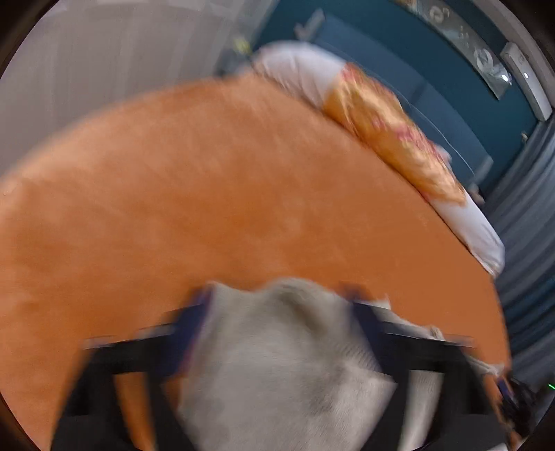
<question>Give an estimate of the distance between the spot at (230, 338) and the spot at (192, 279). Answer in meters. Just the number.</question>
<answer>0.067</answer>
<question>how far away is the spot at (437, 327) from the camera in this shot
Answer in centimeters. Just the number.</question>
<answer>28.3</answer>
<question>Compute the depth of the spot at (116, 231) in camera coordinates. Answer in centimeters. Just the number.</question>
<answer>15.4</answer>
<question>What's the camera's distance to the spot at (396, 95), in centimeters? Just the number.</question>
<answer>117.2</answer>
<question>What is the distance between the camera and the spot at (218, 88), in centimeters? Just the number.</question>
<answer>45.4</answer>
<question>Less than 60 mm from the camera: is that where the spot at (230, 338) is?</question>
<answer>no</answer>
